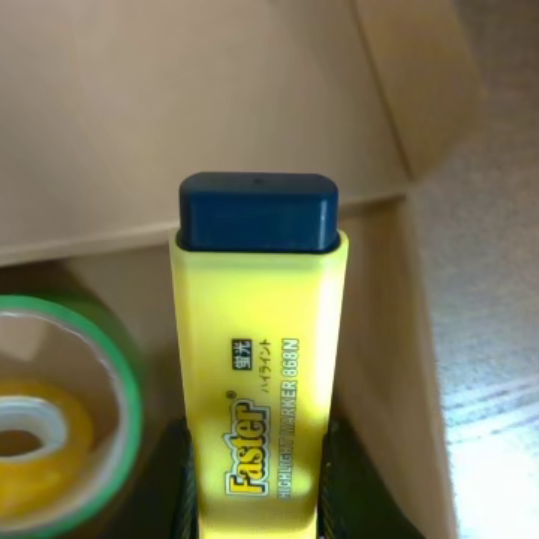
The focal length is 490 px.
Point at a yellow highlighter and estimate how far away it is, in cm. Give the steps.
Position in the image: (259, 246)
Edges: (181, 355), (334, 355)
Size in pixels = 334 - 181 = 153 px
True size ≈ 2.4 cm
Depth = focal length · true size / size in pixels = 490 · 2.4 / 153 = 7.7 cm
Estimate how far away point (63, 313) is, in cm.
17.2
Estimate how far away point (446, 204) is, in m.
0.26
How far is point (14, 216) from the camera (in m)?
0.21
